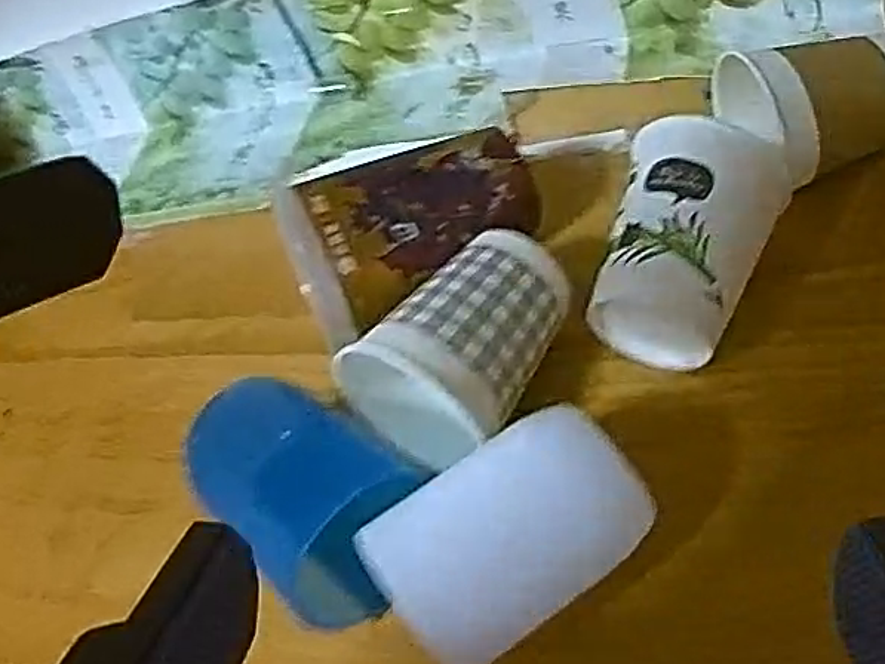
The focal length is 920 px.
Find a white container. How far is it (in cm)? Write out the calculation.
Position in the image: (538, 515)
Edge pixels: (396, 615), (623, 455)
Span in pixels = √((623 − 396)² + (615 − 455)²) = 278 px
True span ≈ 9.1 cm
Distance from the camera = focal length × true span ÷ span in pixels = 920 × 9.1 ÷ 278 = 30.1 cm
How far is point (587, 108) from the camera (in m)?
0.511
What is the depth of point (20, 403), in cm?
48.3
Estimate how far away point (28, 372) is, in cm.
50.2
